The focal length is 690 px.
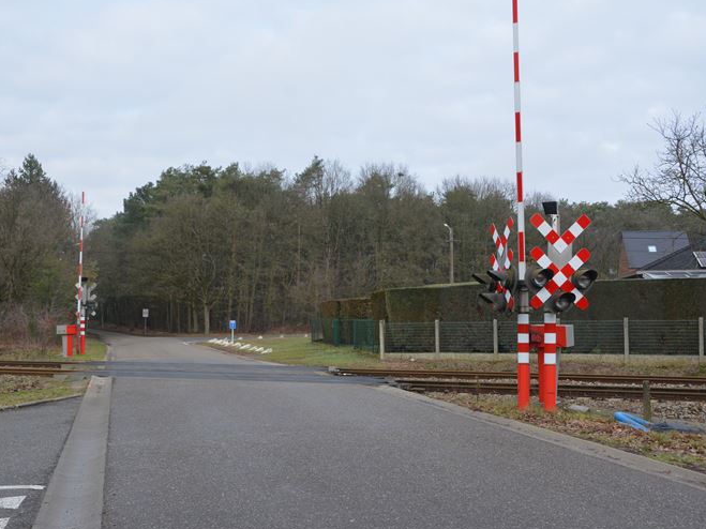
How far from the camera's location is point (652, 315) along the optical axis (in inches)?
956

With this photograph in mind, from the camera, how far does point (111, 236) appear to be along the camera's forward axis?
7854cm

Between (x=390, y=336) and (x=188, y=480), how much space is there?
21.1 m

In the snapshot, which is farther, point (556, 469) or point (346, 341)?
point (346, 341)

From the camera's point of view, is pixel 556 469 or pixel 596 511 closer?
pixel 596 511

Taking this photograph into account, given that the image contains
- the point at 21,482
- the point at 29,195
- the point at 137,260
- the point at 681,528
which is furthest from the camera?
the point at 137,260

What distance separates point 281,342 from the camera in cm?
4384

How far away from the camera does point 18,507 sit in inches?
225

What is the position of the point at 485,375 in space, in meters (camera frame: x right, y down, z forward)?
(3.47, 2.90, 18.22)

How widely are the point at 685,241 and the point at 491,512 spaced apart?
50.2 m

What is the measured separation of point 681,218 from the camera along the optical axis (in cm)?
3119

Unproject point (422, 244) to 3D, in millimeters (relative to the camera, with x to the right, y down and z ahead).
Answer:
(5943, -1694, 59372)

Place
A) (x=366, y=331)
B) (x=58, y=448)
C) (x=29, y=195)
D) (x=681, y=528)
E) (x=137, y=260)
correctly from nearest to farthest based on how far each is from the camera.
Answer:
(x=681, y=528)
(x=58, y=448)
(x=366, y=331)
(x=29, y=195)
(x=137, y=260)

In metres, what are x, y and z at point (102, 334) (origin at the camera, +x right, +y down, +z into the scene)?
(-24.01, 6.72, 66.00)

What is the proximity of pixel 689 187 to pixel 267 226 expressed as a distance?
137 feet

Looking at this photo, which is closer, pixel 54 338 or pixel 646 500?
pixel 646 500

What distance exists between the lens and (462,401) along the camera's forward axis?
13.4m

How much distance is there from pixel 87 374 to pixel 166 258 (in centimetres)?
4403

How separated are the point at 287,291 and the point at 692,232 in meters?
38.7

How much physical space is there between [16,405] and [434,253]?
48686mm

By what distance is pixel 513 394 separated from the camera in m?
15.4

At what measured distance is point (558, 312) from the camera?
10926 mm

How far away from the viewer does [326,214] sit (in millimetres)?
62580
